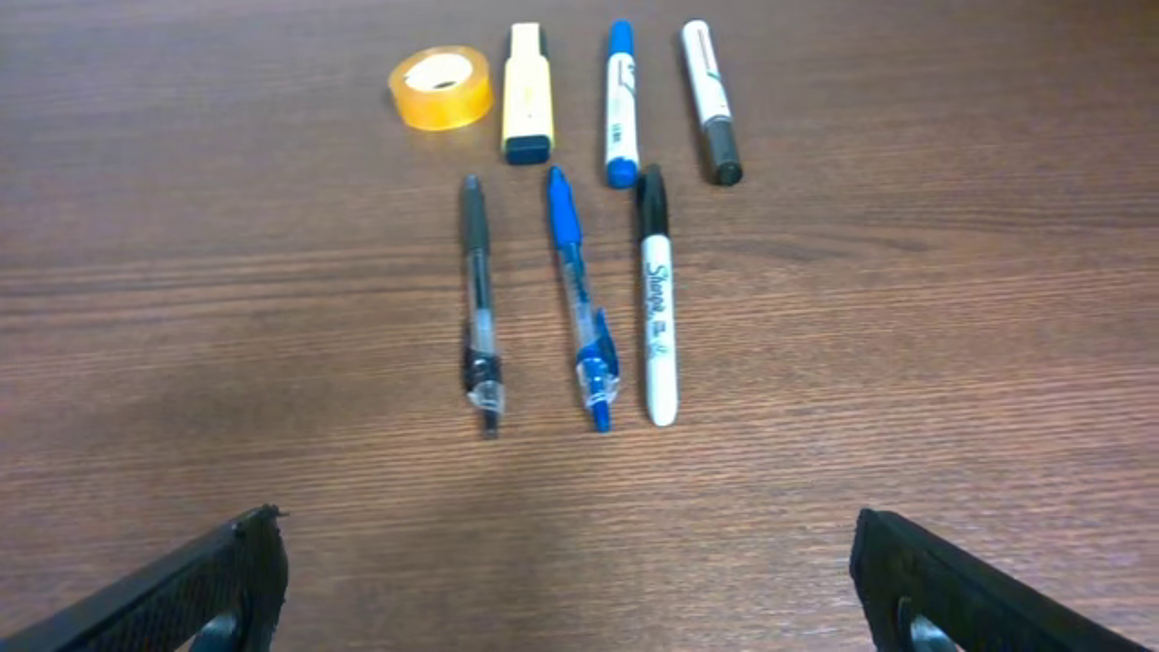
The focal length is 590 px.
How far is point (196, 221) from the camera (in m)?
0.29
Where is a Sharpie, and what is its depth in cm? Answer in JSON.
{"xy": [654, 297], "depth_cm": 23.8}
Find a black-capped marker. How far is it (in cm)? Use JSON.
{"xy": [707, 100], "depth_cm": 30.9}
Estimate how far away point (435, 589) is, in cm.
18.8
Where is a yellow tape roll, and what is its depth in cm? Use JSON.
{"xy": [439, 89], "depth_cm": 31.6}
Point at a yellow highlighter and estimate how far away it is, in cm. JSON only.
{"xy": [527, 82], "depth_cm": 32.5}
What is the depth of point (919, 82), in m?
0.34
